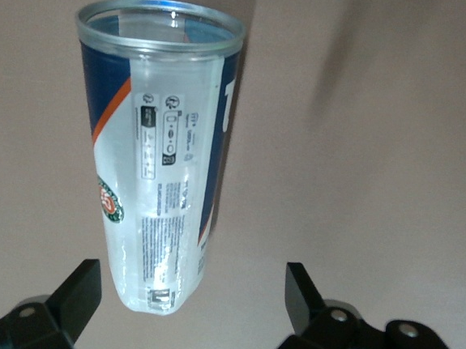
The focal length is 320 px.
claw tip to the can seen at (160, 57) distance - 0.112m
